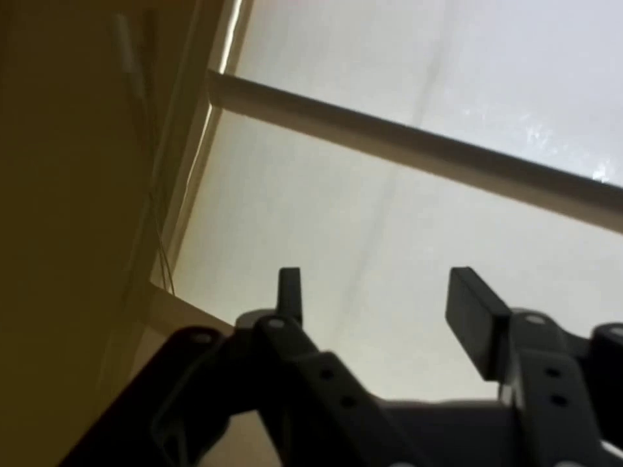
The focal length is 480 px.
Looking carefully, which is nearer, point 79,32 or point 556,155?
point 556,155

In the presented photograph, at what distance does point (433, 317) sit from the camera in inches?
10.58

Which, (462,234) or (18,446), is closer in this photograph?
(462,234)

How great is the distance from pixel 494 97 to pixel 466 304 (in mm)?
135

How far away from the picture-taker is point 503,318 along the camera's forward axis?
5.20 inches

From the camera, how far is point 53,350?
348 mm

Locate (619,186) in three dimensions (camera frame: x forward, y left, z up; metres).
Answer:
(0.234, -0.146, 0.023)

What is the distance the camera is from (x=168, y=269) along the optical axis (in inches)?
12.23

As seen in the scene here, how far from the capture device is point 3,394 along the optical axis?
37.0cm

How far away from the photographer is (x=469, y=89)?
249 mm

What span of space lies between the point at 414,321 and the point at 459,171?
86 mm

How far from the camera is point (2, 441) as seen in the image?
37.5cm

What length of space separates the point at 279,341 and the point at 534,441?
0.057m

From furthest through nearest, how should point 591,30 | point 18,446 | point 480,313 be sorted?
point 18,446, point 591,30, point 480,313

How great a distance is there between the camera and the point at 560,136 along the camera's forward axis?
23.9cm

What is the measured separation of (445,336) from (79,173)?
0.263 m

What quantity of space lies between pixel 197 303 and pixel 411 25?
20.9cm

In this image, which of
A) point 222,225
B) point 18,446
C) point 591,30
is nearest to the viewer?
point 591,30

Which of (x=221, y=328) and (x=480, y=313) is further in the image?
(x=221, y=328)

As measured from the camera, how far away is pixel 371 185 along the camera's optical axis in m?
0.269

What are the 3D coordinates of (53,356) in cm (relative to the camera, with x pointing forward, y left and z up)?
(34.9, 19.3, -9.3)

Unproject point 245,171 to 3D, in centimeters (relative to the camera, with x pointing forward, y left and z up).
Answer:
(29.0, 4.0, 3.8)

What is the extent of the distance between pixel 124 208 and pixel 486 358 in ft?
0.839
